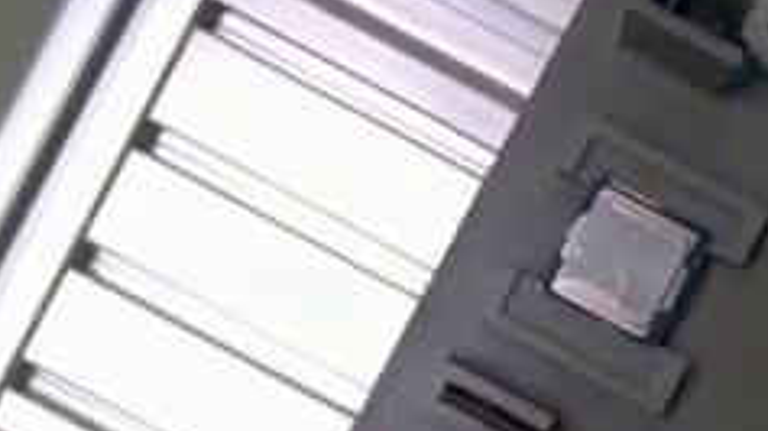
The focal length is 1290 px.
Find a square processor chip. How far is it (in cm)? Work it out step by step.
Pixel: (630, 257)
Edges: (568, 231), (682, 293)
Span in pixels = sqrt((682 - 568)**2 + (293 - 231)**2) = 130 px
True span ~ 3.6 cm
Distance = focal length * true span / span in pixels = 1290 * 3.6 / 130 = 35.7 cm
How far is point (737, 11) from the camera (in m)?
0.32
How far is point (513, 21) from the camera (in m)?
0.37
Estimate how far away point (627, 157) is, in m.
0.35
